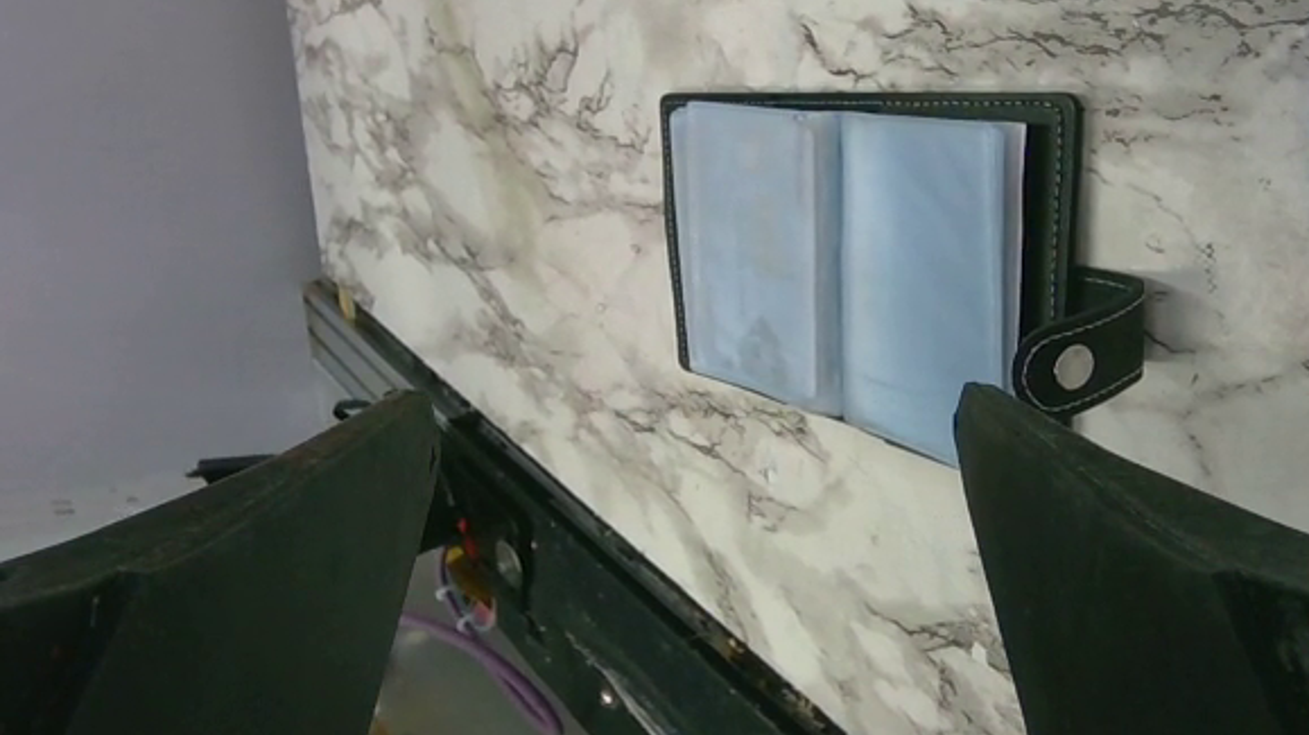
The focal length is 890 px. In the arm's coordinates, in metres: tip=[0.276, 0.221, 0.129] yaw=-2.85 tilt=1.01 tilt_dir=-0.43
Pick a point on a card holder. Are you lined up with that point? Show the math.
Card holder: pixel (781, 349)
Going straight down, the gripper lands at: (1034, 292)
Error right in the image ≈ -0.089 m
Error up in the image ≈ -0.038 m
Image right, in the arm's axes = (cos(yaw), sin(yaw)) = (cos(-2.85), sin(-2.85)) = (-0.958, -0.287)
Image up, in the arm's axes = (-sin(yaw), cos(yaw)) = (0.287, -0.958)
Move = error right × image right + error up × image up = -0.089 × (-0.958, -0.287) + (-0.038) × (0.287, -0.958) = (0.074, 0.062) m
New position = tip + move = (0.276, 0.221) + (0.074, 0.062) = (0.350, 0.283) m
Distance to move = √(0.074² + 0.062²) = 0.097 m
Lined up (within 0.02 m)? 0.097 ≥ 0.02, so no
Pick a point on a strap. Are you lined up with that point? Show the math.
Strap: pixel (1081, 360)
Going straight down, the gripper lands at: (1034, 292)
Error right in the image ≈ 0.023 m
Error up in the image ≈ -0.007 m
Image right, in the arm's axes = (cos(yaw), sin(yaw)) = (cos(-2.85), sin(-2.85)) = (-0.958, -0.287)
Image up, in the arm's axes = (-sin(yaw), cos(yaw)) = (0.287, -0.958)
Move = error right × image right + error up × image up = 0.023 × (-0.958, -0.287) + (-0.007) × (0.287, -0.958) = (-0.024, 0.000) m
New position = tip + move = (0.276, 0.221) + (-0.024, 0.000) = (0.252, 0.221) m
Distance to move = √((-0.024)² + 0.000²) = 0.024 m
Lined up (within 0.02 m)? 0.024 ≥ 0.02, so no
